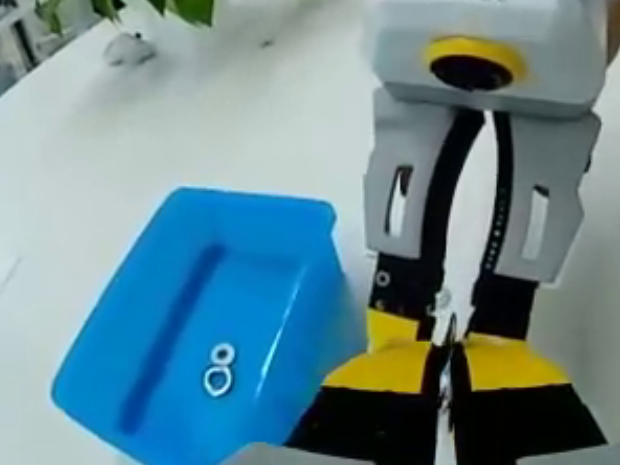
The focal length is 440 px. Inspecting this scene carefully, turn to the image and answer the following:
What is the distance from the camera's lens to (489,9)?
85mm

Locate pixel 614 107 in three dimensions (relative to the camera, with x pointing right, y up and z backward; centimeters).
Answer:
(27.1, 10.6, -31.5)

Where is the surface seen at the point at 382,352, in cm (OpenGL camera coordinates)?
(1.7, -3.2, -11.2)

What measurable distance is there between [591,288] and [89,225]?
411 mm

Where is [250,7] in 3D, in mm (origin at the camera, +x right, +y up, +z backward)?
(-131, 403, -743)

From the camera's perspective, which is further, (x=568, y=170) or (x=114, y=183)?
(x=114, y=183)

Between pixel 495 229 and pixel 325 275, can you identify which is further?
pixel 325 275

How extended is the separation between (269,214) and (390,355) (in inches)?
6.75

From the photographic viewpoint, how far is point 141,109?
532 mm

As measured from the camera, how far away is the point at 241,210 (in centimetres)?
28.1

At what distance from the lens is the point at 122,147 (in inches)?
18.67

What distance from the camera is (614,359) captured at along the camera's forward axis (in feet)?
0.607

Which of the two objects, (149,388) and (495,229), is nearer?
(495,229)

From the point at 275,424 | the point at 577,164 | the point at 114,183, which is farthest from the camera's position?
the point at 114,183

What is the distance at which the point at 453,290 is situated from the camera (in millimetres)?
250

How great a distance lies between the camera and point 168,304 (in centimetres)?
28.7

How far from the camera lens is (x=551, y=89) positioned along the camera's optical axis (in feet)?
0.350

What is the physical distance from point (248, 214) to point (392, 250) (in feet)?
0.453

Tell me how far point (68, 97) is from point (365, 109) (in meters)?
0.548

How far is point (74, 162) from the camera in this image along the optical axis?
0.482 meters

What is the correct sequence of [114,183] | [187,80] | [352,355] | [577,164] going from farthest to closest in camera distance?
[187,80] → [114,183] → [352,355] → [577,164]

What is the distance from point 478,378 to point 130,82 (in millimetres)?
663

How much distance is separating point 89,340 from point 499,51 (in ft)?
0.811
